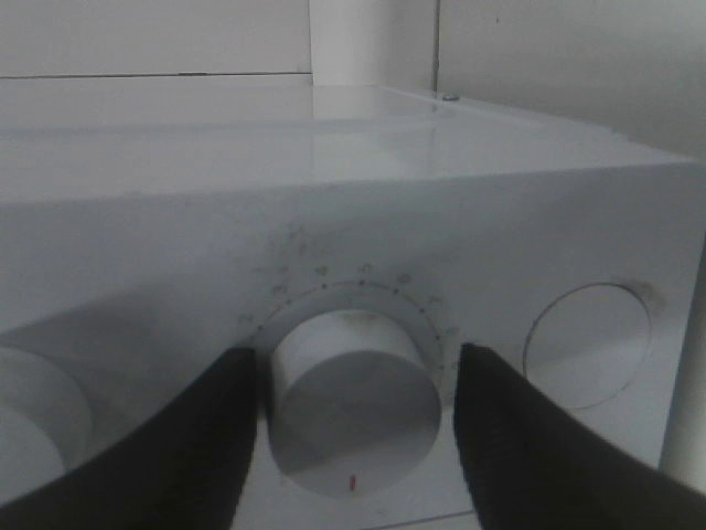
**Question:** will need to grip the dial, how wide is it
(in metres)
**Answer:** 0.035 metres

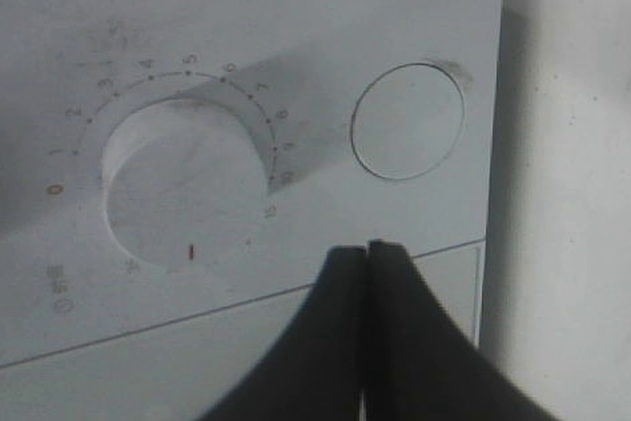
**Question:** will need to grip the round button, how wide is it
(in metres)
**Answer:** 0.034 metres

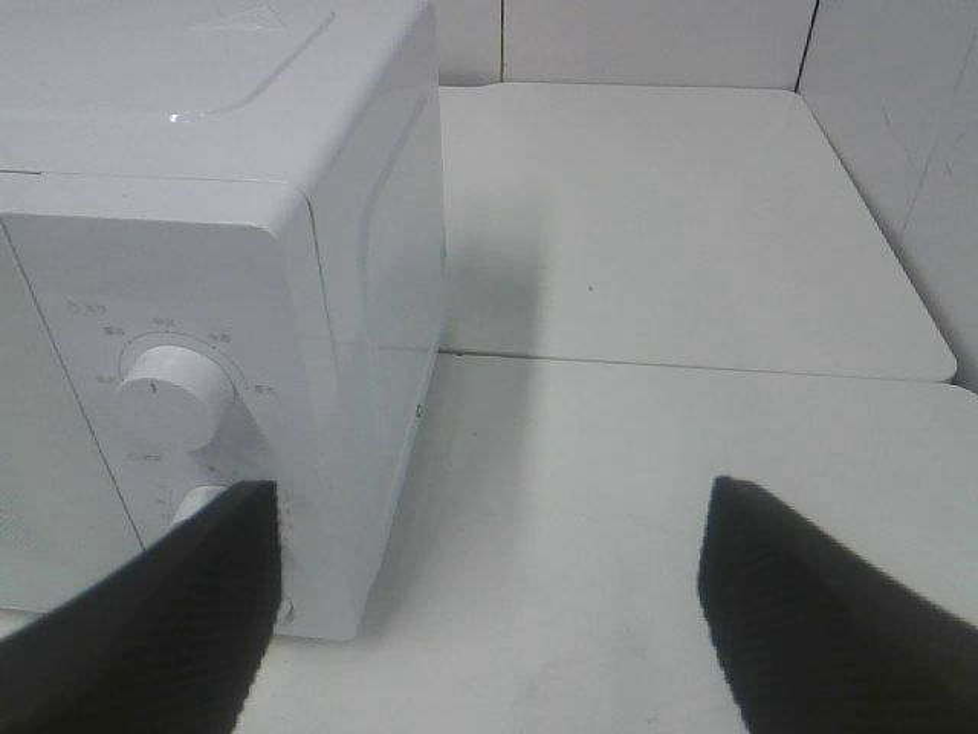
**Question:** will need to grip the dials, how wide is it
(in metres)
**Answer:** 0.036 metres

